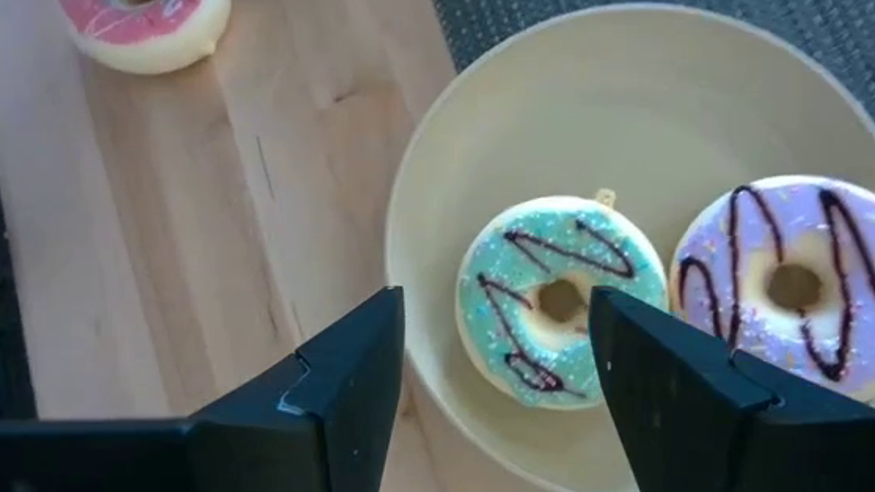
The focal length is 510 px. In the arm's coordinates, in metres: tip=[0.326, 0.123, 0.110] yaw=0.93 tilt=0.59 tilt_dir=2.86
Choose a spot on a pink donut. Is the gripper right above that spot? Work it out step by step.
Pink donut: at (145, 30)
Spot straight below the gripper: (543, 321)
Error right in the image ≈ -0.190 m
Error up in the image ≈ 0.140 m
Image right, in the arm's axes = (cos(yaw), sin(yaw)) = (cos(0.93), sin(0.93)) = (0.598, 0.802)
Image up, in the arm's axes = (-sin(yaw), cos(yaw)) = (-0.802, 0.598)
Move = error right * image right + error up * image up = -0.190 * (0.598, 0.802) + 0.140 * (-0.802, 0.598) = (-0.226, -0.069) m
Target = tip + move = (0.326, 0.123) + (-0.226, -0.069) = (0.100, 0.054) m
Length of the move = sqrt((-0.226)^2 + (-0.069)^2) = 0.236 m
Lined up (within 0.02 m)? 0.236 >= 0.02, so no
